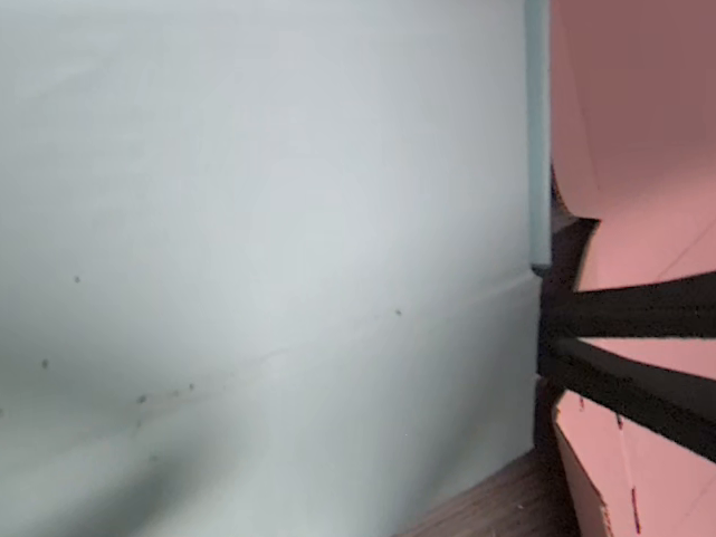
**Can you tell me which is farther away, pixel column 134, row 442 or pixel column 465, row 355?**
When pixel column 134, row 442 and pixel column 465, row 355 are compared by camera distance, the farther is pixel column 465, row 355.

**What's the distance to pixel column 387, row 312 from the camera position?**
Pixel column 387, row 312 appears at a camera distance of 15.0 cm.

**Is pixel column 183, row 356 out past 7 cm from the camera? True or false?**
True.

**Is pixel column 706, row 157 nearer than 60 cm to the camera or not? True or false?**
True.

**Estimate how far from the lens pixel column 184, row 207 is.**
Seen from the camera, pixel column 184, row 207 lies at a depth of 11.0 cm.

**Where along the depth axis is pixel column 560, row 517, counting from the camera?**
The camera is separated from pixel column 560, row 517 by 30.1 cm.

